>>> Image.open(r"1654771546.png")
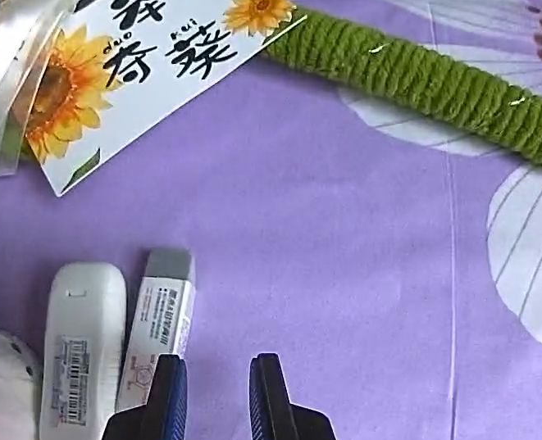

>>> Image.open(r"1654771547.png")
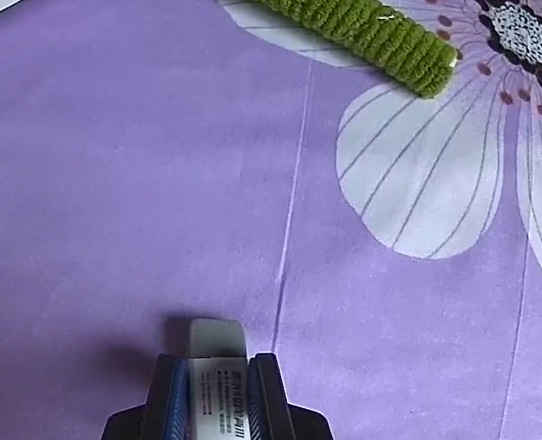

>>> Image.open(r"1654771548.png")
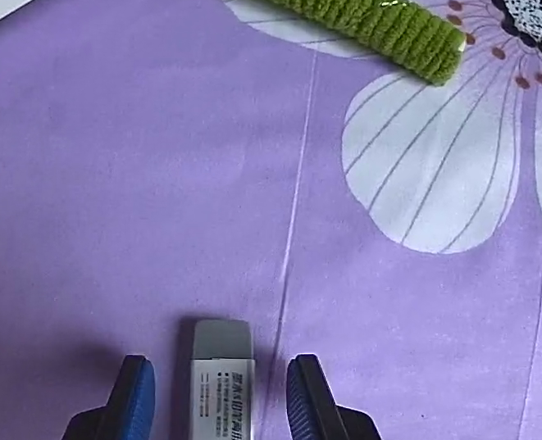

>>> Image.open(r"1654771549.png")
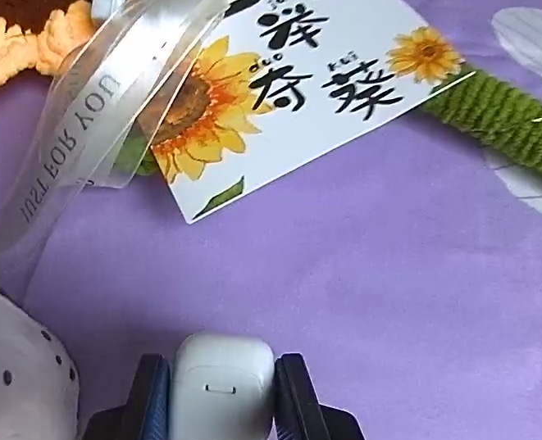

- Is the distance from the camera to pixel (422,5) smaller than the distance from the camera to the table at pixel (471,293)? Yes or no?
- no
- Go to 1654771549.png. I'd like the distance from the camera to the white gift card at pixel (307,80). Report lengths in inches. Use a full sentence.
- The white gift card at pixel (307,80) has a depth from the camera of 7 inches.
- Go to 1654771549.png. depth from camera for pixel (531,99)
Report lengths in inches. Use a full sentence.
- From the look of it, pixel (531,99) is 6 inches from the camera.
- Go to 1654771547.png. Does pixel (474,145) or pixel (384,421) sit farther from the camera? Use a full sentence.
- Between pixel (474,145) and pixel (384,421), the one lying at greater depth is pixel (474,145).
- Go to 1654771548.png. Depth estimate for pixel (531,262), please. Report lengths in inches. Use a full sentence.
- In camera coordinates, pixel (531,262) has a depth of 6 inches.
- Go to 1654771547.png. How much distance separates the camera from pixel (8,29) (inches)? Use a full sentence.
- The distance from the camera to pixel (8,29) is 7 inches.
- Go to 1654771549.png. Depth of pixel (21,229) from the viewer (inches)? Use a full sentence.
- The depth of pixel (21,229) is 7 inches.
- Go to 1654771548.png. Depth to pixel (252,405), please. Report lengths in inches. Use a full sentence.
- From the lens, pixel (252,405) is about 5 inches away.
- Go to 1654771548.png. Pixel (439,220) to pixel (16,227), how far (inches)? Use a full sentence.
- Going straight from pixel (439,220) to pixel (16,227) covers 5 inches.
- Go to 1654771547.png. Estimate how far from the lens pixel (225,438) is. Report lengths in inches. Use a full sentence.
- From the look of it, pixel (225,438) is 5 inches from the camera.
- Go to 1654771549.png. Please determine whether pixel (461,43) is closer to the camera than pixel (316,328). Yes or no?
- no
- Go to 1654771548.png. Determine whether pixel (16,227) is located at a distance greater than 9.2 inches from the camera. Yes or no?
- no
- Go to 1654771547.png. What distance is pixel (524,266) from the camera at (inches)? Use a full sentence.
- Along the camera's viewing axis, pixel (524,266) is 6 inches out.
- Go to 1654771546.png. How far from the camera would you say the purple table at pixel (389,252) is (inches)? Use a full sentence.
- From the look of it, the purple table at pixel (389,252) is 6 inches from the camera.
